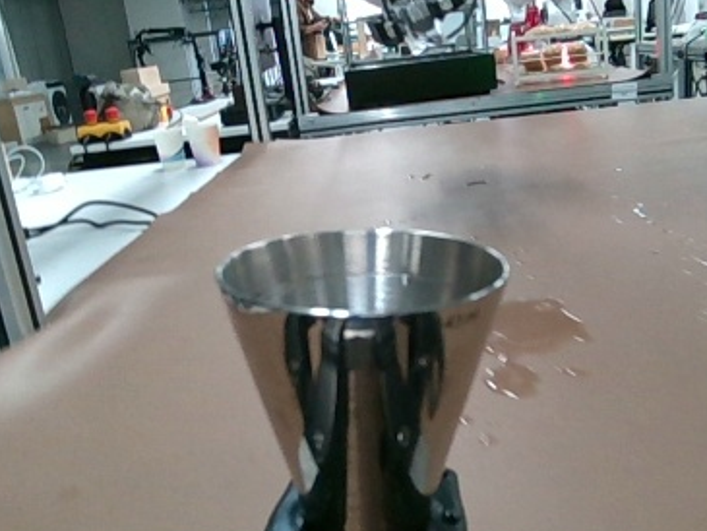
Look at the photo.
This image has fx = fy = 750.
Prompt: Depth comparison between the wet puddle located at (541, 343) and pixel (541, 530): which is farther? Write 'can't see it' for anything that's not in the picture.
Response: The wet puddle located at (541, 343) is farther.

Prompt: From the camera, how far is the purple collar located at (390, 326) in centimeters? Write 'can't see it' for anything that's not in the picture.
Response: can't see it

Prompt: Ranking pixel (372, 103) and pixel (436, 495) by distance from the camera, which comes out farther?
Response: Pixel (372, 103), it's more distant.

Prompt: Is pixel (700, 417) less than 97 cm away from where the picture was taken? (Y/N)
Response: Y

